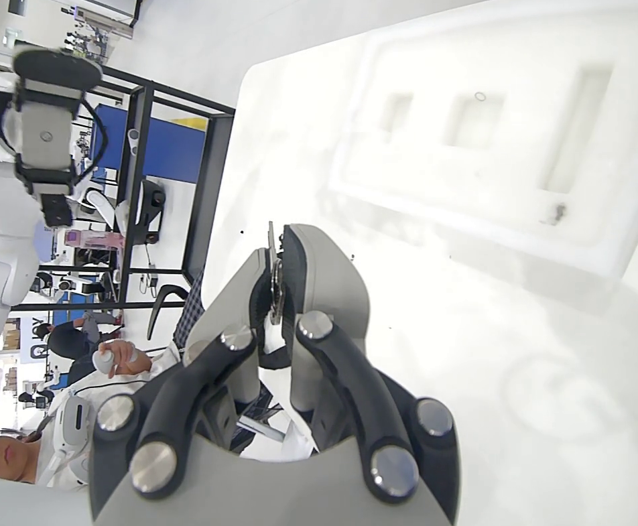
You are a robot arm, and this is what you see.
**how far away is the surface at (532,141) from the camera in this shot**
271 mm.

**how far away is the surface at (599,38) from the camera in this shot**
232 mm.

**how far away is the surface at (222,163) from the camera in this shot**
1216 mm.

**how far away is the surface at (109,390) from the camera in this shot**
863 mm.

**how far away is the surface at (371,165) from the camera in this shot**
394 mm.

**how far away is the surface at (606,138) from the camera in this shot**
232 mm.

